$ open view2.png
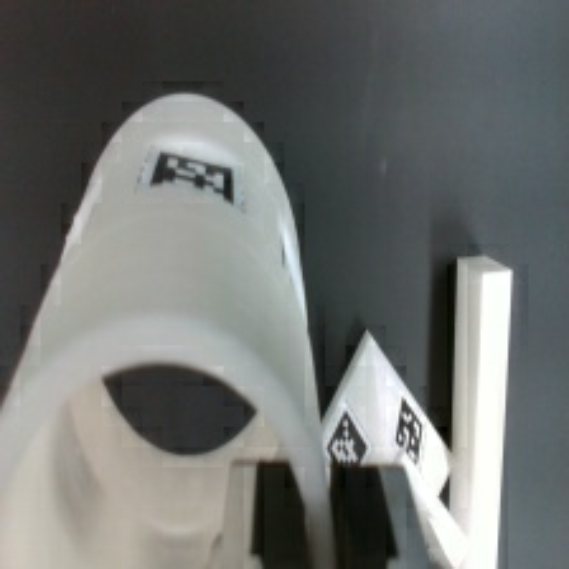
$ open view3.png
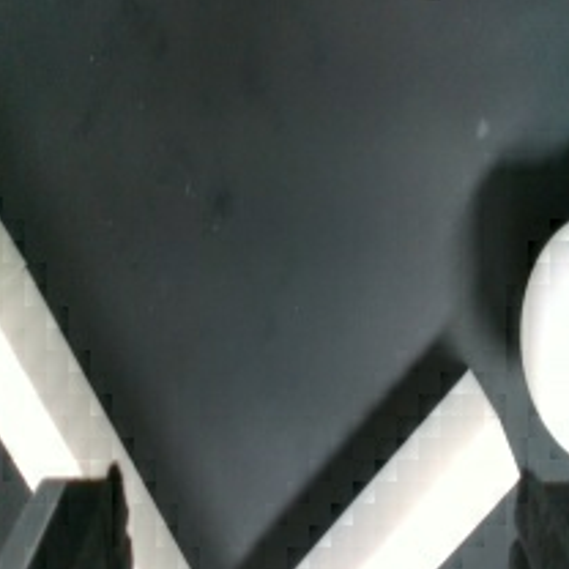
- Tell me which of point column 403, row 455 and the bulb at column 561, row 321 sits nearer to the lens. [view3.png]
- The bulb at column 561, row 321 is nearer the lens.
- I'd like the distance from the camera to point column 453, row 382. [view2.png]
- Its depth is about 28.9 cm.
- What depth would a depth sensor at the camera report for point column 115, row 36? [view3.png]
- Close to 18.4 cm.
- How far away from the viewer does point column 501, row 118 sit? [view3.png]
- 19.3 cm or so.
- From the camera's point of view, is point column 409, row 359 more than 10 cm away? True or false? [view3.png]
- True
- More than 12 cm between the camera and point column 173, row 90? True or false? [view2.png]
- True
